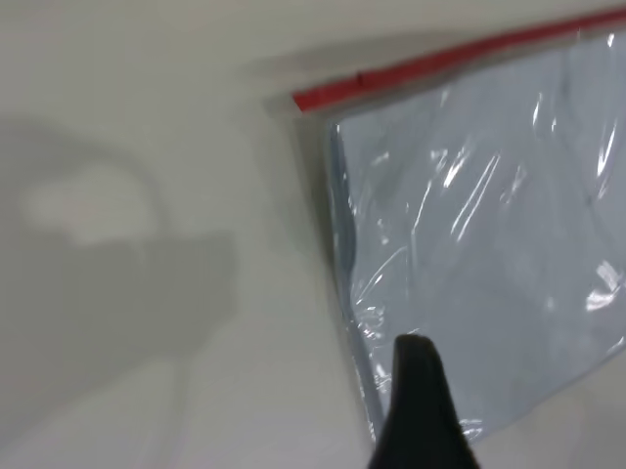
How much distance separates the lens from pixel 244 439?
0.304m

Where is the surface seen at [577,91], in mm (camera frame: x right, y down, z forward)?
(165, -97, 388)

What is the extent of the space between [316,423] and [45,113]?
202mm

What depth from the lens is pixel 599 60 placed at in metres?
0.397

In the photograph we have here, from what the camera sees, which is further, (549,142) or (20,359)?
(549,142)

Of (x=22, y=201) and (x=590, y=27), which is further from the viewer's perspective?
(x=590, y=27)

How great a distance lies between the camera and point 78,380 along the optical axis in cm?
26.6

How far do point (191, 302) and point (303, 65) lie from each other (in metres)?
0.133

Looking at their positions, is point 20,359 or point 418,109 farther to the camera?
point 418,109

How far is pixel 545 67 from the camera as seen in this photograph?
376 mm

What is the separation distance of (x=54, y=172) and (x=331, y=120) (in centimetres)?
13.3

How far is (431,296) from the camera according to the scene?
34.9 cm

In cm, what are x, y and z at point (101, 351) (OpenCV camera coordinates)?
(-9.8, 4.9, 27.0)

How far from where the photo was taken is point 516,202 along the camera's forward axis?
0.372m

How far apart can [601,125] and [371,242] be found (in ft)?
0.629

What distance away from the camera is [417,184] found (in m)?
0.338

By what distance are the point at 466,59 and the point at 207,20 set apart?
5.95 inches

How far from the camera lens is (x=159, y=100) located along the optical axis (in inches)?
10.98

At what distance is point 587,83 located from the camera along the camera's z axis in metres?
0.392

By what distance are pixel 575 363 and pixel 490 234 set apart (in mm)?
122

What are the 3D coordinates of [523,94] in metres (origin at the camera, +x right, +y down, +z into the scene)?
(0.124, -0.090, 0.368)
